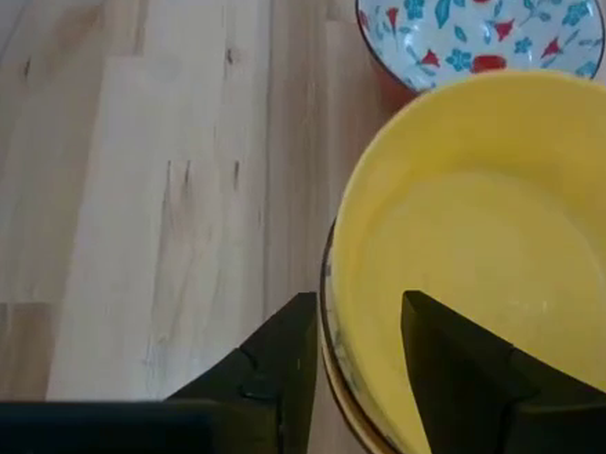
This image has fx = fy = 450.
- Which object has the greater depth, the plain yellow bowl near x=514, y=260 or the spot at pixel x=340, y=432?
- the spot at pixel x=340, y=432
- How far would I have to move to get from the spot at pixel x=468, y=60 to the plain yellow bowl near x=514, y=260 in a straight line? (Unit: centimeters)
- 16.2 centimeters
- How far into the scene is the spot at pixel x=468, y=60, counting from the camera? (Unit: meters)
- 0.264 meters
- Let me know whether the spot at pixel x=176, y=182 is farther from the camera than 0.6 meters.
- no
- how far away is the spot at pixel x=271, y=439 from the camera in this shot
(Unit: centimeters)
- 5.3 centimeters
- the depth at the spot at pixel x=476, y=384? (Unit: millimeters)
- 66 millimeters
